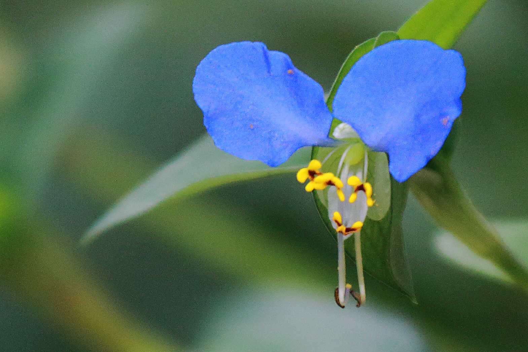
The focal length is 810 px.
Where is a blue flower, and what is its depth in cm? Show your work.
Location: (363, 101)
Edges: (195, 99), (461, 103)
Size in pixels = sqrt((461 - 195)^2 + (103 - 99)^2) = 266 px
Physical size: about 2.1 cm
Depth = focal length * physical size / size in pixels = 810 * 2.1 / 266 = 6.4 cm
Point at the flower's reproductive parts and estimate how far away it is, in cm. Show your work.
Location: (344, 199)
Edges: (339, 124), (358, 305)
Size in pixels = sqrt((358 - 339)^2 + (305 - 124)^2) = 182 px
Physical size: about 1.6 cm
Depth = focal length * physical size / size in pixels = 810 * 1.6 / 182 = 7.1 cm
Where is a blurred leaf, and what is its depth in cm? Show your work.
Location: (191, 179)
Edges: (84, 238), (309, 149)
Size in pixels = sqrt((309 - 84)^2 + (238 - 149)^2) = 242 px
Physical size: about 2.4 cm
Depth = focal length * physical size / size in pixels = 810 * 2.4 / 242 = 8.0 cm
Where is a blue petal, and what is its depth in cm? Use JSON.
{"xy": [402, 101], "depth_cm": 6.2}
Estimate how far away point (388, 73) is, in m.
0.061
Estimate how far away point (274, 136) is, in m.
0.068
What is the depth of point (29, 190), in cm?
10.9
